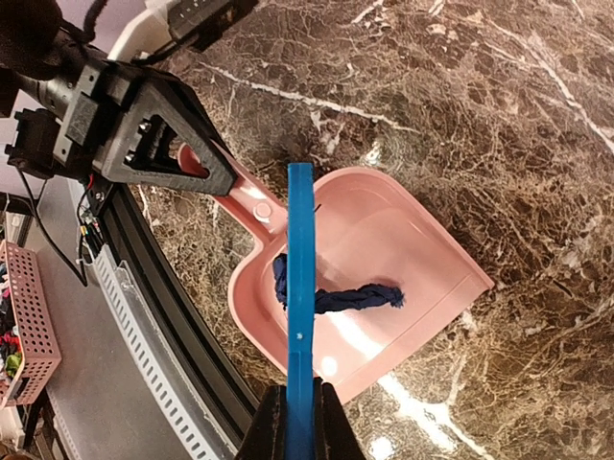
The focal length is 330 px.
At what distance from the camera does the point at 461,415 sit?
17.7 centimetres

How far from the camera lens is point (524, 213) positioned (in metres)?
0.178

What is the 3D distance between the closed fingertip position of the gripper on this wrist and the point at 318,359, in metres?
0.144

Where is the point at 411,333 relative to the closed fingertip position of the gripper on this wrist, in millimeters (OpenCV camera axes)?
(75, 17, 110)

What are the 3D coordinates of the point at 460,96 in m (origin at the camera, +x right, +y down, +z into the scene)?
(0.118, -0.098, 0.206)

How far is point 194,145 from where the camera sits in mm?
178

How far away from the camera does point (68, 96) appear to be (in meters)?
0.161

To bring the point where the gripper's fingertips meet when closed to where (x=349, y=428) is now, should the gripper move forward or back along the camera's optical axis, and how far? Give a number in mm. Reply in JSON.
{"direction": "back", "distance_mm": 25}

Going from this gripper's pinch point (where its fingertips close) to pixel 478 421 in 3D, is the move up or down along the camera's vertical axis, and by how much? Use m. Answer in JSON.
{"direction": "down", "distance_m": 0.075}

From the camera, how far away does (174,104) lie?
0.542ft

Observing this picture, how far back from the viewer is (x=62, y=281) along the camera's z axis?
45.9 centimetres

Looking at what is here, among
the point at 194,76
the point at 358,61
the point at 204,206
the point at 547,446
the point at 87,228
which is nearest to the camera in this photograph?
the point at 547,446

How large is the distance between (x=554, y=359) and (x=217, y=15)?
293 mm

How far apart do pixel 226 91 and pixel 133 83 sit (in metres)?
0.183

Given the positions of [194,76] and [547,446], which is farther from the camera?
[194,76]

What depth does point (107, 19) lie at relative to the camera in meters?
0.441

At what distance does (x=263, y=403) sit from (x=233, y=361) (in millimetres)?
207

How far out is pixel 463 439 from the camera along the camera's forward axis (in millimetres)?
172

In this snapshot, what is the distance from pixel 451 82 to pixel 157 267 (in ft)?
1.083

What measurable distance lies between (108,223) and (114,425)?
0.925ft

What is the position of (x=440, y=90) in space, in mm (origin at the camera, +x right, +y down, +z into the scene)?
(106, -104, 214)

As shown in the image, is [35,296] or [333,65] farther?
[35,296]

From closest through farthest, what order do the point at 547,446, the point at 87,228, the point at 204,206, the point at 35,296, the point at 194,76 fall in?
the point at 547,446 → the point at 204,206 → the point at 194,76 → the point at 87,228 → the point at 35,296

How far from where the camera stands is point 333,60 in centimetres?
26.2

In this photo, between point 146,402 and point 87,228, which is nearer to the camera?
point 146,402

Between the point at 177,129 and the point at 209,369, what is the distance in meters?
0.217

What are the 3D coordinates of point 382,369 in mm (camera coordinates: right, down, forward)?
(58, 96, 209)
